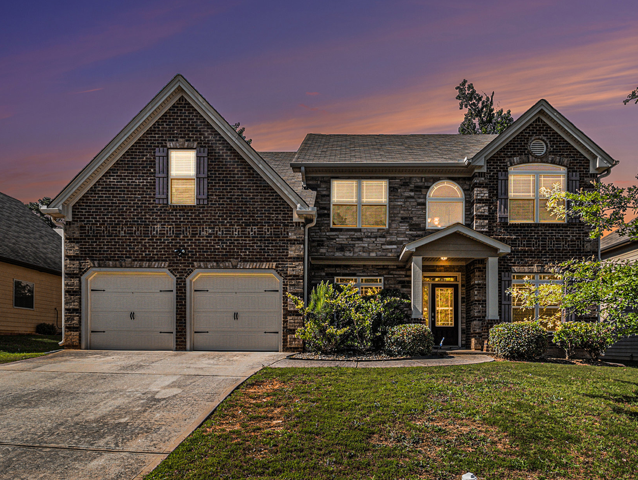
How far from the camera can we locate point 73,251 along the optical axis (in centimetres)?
1461

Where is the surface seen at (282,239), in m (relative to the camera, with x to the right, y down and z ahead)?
(-1.10, -0.03, 14.32)

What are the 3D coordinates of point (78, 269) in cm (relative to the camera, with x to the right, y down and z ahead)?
(-728, 87, 1458)

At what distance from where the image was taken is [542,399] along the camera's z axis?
29.5 feet

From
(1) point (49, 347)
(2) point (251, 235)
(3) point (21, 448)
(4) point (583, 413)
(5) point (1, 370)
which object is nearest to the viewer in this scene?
(3) point (21, 448)

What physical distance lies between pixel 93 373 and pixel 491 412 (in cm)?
853

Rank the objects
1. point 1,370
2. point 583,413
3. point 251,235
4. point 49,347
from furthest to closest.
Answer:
point 49,347 → point 251,235 → point 1,370 → point 583,413

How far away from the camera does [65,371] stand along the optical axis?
11046mm

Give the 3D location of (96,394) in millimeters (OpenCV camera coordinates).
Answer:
(-4194, 2921, 9171)

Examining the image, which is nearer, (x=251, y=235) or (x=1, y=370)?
(x=1, y=370)

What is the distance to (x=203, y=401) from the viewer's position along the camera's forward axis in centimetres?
867

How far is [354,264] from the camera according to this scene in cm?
1637

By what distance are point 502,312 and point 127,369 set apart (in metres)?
11.2

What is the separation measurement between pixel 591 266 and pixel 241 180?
975 cm

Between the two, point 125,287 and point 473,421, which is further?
point 125,287

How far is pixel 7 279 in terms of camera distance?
66.6ft

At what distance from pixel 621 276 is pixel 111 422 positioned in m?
9.72

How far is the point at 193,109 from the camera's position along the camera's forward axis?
14.8m

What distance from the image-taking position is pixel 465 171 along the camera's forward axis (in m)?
16.1

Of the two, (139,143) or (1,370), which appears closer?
(1,370)

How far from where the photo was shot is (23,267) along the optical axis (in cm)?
2117

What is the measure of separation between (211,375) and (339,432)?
4.32 meters

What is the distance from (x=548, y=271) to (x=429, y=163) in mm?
5320
